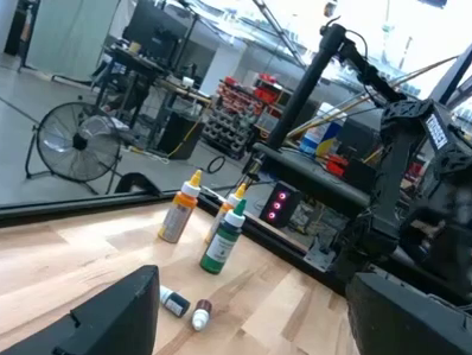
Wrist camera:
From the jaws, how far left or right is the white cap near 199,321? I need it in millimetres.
Left 37 mm.
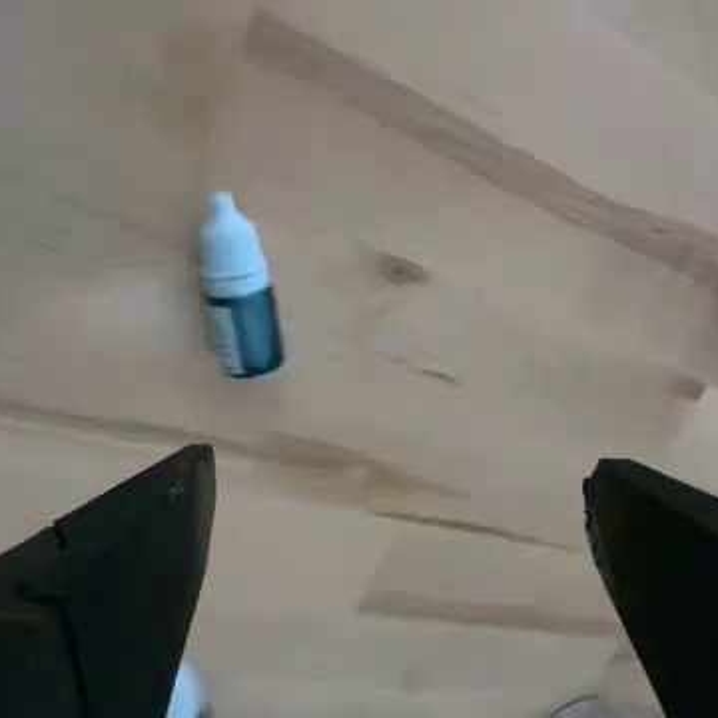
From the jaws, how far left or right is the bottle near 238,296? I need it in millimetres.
Left 40 mm.
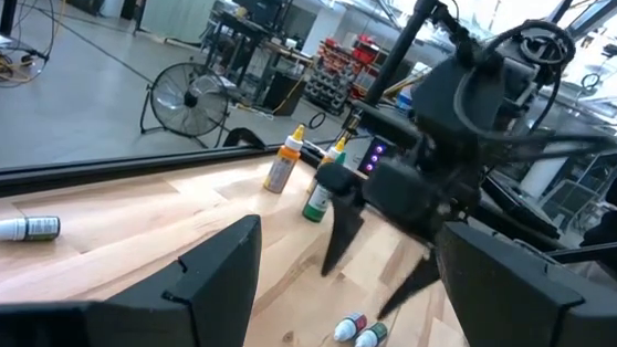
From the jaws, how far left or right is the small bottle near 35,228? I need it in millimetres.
Left 253 mm.
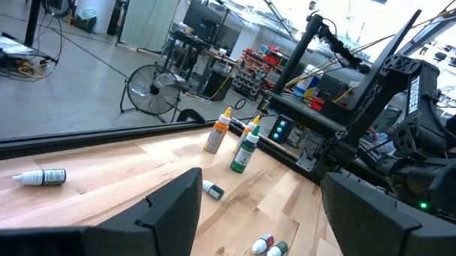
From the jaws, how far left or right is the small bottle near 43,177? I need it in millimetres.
Left 258 mm.
